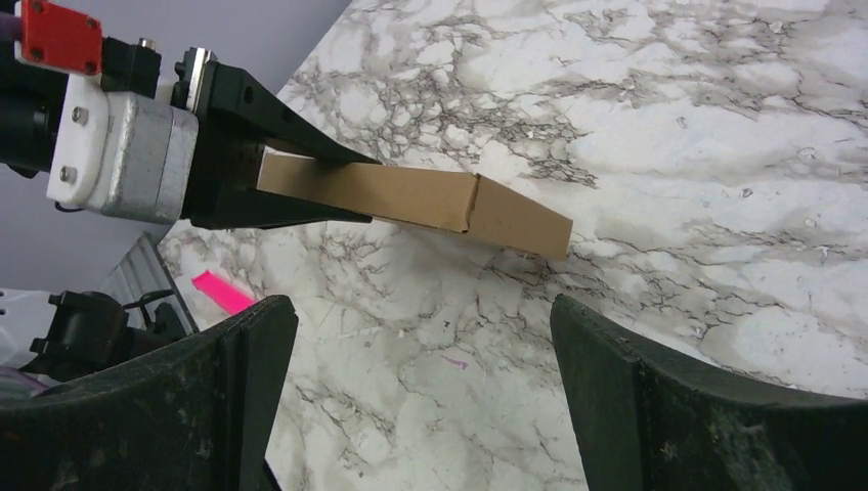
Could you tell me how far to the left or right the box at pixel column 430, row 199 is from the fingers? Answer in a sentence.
The off-center distance of the box at pixel column 430, row 199 from the gripper centerline is 0.2 cm right.
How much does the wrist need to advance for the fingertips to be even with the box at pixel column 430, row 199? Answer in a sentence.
Ignoring sideways offset, the box at pixel column 430, row 199 is ahead of the fingertips along the gripper's pointing direction by 8.9 cm.
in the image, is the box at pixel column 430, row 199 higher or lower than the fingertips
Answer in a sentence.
The box at pixel column 430, row 199 is higher in the image.
